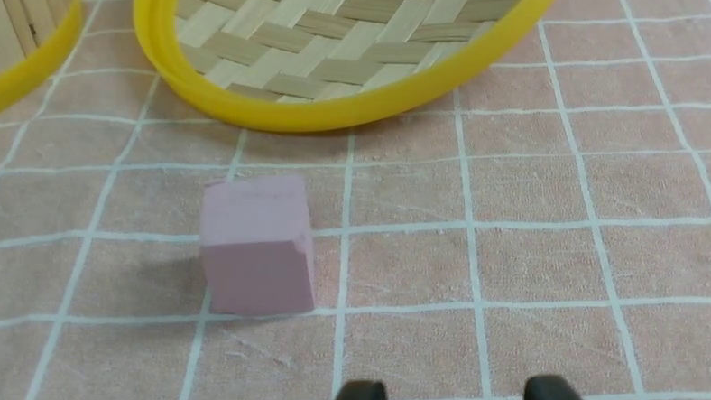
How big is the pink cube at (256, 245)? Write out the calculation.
Real size ≈ 4.7 cm
Endpoints: (252, 180), (261, 315)
Apparent size = √((261 - 252)² + (315 - 180)²) = 135 px
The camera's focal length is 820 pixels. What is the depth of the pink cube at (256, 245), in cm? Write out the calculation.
Distance = focal length × real size / apparent size = 820 × 4.7 / 135 = 28.5 cm
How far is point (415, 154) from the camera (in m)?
0.35
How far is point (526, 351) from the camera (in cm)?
27.1
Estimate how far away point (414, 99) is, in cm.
35.1
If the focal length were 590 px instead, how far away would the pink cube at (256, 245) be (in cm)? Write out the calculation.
Distance = focal length × real size / apparent size = 590 × 4.7 / 135 = 20.5 cm
